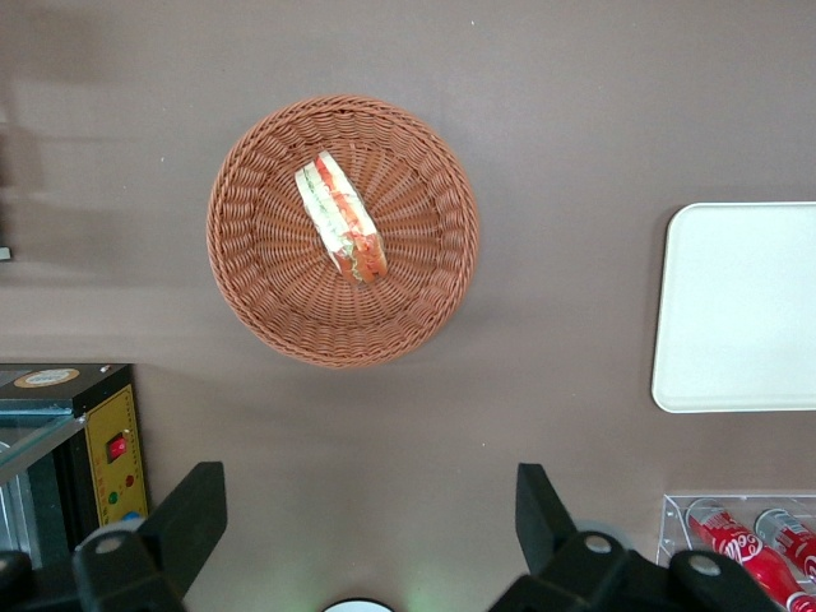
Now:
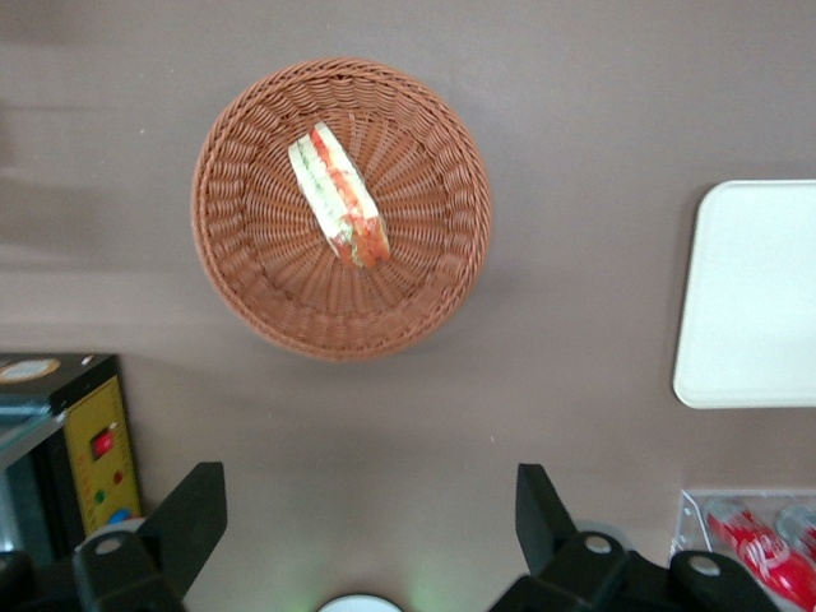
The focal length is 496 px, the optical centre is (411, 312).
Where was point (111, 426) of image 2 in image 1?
[125, 431]
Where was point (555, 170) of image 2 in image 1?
[537, 193]
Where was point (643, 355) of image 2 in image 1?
[623, 363]
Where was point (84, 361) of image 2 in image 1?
[102, 369]
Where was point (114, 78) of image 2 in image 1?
[138, 112]
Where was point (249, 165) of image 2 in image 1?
[259, 189]
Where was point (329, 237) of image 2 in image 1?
[332, 252]
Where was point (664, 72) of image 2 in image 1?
[633, 106]
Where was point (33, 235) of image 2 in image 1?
[59, 253]
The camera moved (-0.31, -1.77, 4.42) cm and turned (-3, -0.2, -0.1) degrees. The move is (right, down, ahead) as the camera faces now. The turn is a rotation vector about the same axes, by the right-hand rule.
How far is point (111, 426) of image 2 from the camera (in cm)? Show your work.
Match in image 1: (125, 431)
Lens distortion: small
Without the rotation = (125, 431) rotated by (3, 0.2, 0.1) degrees = (130, 403)
Parallax in y = 403 - 426 = -23 px
Pixels from centre = 403 - 312 = 91 px
Depth = (focal length * move down - pixels from centre * move ahead) / parallax = (496 * (-1.77) - 91 * 4.42) / (-23) = (-877.92 - 402.22) / (-23) = -1280.14 / (-23) = 55.7 cm
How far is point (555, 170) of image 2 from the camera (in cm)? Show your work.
Match in image 1: (537, 193)
Lens distortion: small
Without the rotation = (537, 193) rotated by (3, 0.2, 0.1) degrees = (541, 165)
Parallax in x = 541 - 555 = -14 px
Pixels from centre = 541 - 411 = 130 px
Depth = (focal length * move right - pixels from centre * move ahead) / parallax = (496 * (-0.31) - 130 * 4.42) / (-14) = (-153.76 - 574.6) / (-14) = -728.36 / (-14) = 52.0 cm
